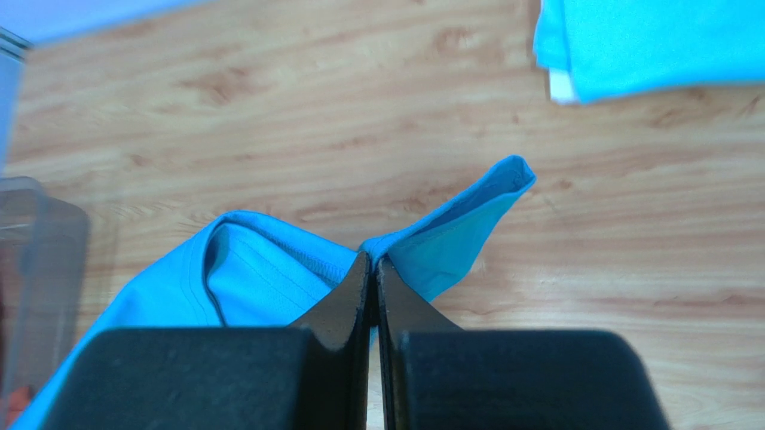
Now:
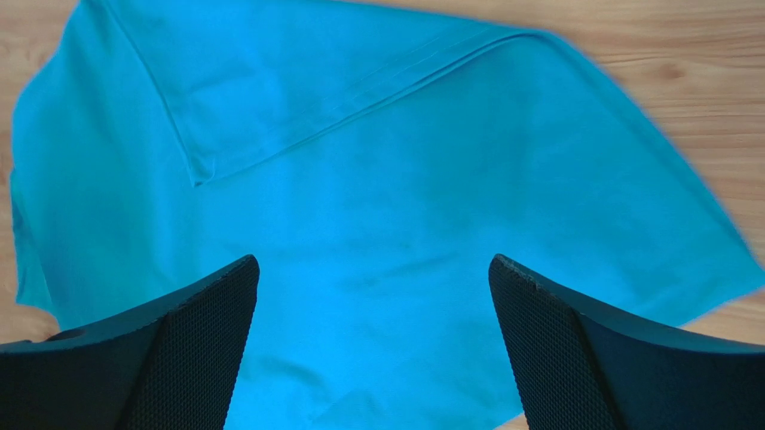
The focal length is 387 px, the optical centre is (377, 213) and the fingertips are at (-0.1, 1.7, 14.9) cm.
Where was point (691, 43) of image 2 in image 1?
[572, 168]
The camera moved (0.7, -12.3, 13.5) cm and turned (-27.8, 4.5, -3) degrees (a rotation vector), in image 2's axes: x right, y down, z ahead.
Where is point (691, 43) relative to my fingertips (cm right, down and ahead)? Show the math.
In image 1: (572, 168)
Lens distortion: small
With the camera's turn undone = (572, 168) rotated by (27.8, -4.5, 3) degrees = (575, -33)
Shift in x = 575 − 691 = -116 px
Pixels from centre = 575 − 377 = 198 px
Depth = (focal length × move right − pixels from centre × move ahead) ÷ shift = (387 × 0.7 − 198 × 13.5) ÷ (-116) = (270.9 − 2673) ÷ (-116) = -2402.1 ÷ (-116) = 20.7 cm
Right of the camera ≈ 17.0 cm
Down from the camera ≈ -9.3 cm
Offset = (right, down, depth) − fingertips = (17.0, -9.3, 20.7) − (-0.1, 1.7, 14.9) = (17.1, -11.0, 5.8) cm
Between the fingers? no
